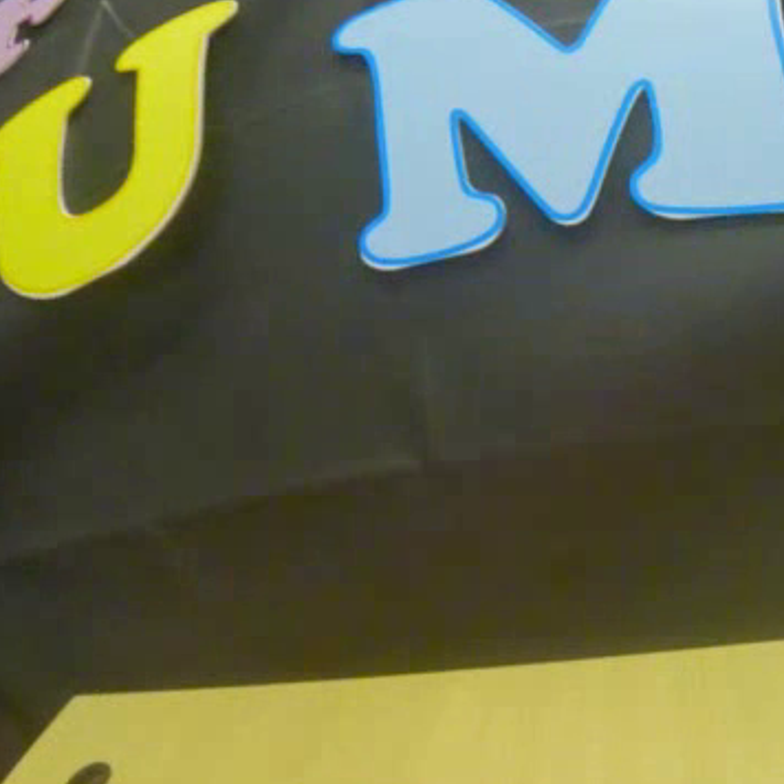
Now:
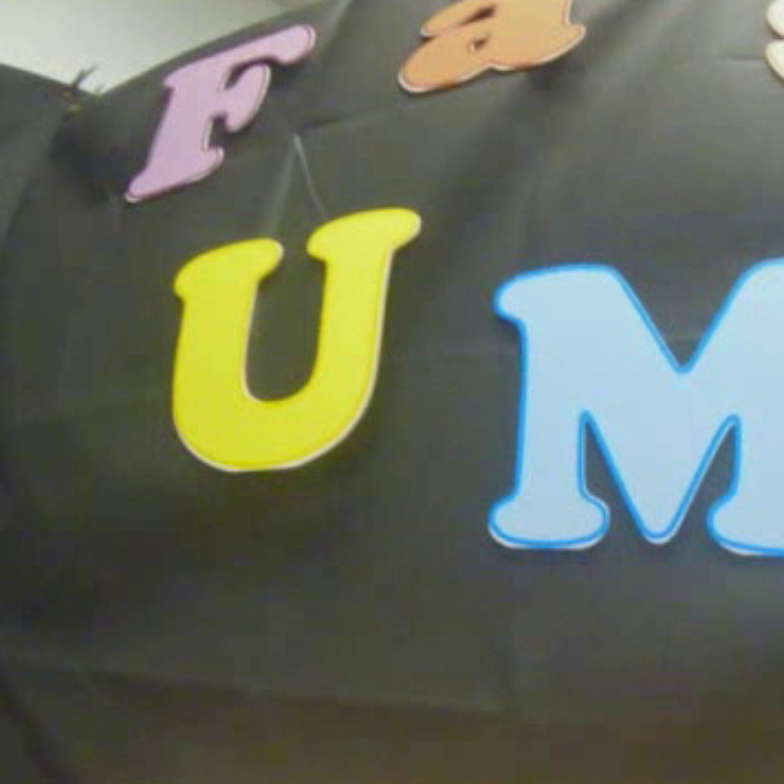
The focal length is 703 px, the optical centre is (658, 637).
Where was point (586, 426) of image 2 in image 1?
[460, 124]
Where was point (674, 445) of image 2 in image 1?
[573, 121]
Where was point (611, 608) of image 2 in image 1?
[527, 312]
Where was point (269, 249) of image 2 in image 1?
[77, 86]
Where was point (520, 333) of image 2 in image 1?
[367, 61]
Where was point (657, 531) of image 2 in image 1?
[568, 211]
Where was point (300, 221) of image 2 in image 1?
[107, 51]
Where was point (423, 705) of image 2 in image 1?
[328, 487]
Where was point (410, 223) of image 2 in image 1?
[226, 9]
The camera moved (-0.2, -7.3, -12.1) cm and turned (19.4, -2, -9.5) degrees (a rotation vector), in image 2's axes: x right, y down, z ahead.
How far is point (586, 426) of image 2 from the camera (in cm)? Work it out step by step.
Match in image 1: (460, 124)
Lens distortion: too large to triangulate
Depth ~ 58.0 cm
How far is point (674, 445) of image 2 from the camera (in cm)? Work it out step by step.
Match in image 1: (573, 121)
Lens distortion: too large to triangulate
Depth ~ 57.5 cm
